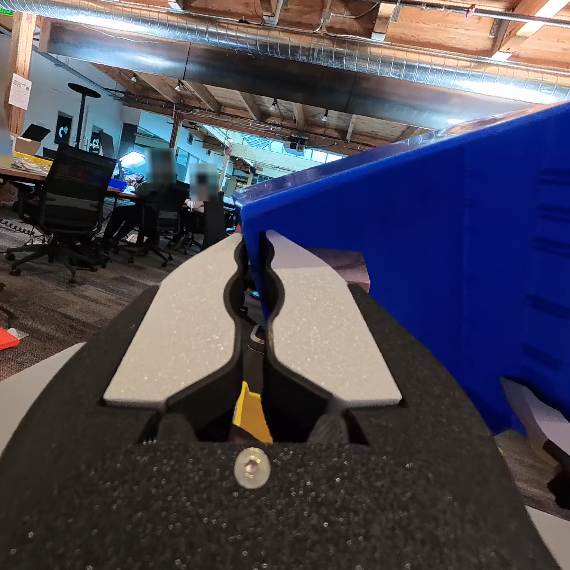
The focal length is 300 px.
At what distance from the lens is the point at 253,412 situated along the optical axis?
1.036 ft

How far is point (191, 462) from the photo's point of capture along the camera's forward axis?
0.051 meters

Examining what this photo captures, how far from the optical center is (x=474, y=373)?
30.7 cm

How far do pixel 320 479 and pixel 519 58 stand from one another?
4697mm

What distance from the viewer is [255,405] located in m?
0.317

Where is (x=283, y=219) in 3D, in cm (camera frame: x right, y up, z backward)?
(-0.2, 3.8, -16.9)

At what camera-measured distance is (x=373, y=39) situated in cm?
320.7

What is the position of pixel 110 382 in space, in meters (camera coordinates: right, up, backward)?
(-0.039, -0.021, -0.065)

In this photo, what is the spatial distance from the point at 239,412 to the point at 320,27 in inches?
167.15

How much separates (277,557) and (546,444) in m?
0.295

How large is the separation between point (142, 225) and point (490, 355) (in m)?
3.429

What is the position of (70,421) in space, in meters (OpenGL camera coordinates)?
(-0.043, -0.027, -0.058)

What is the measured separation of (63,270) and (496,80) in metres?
4.396

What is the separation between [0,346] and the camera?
1302mm

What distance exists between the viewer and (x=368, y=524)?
0.048m

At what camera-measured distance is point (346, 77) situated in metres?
3.530

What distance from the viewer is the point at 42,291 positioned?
197.5 cm
